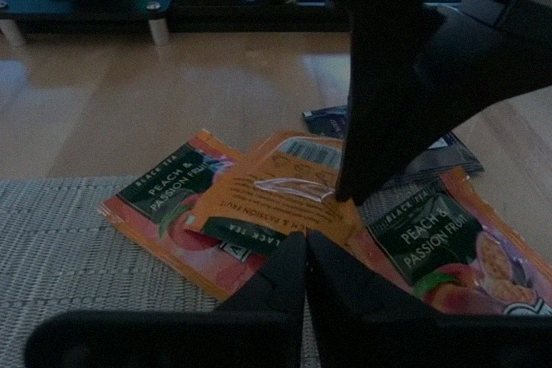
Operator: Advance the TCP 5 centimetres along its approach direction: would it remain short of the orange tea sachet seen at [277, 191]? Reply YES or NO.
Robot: NO
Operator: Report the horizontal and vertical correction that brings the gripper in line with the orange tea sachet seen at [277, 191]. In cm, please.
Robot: left 0.9 centimetres and up 0.6 centimetres
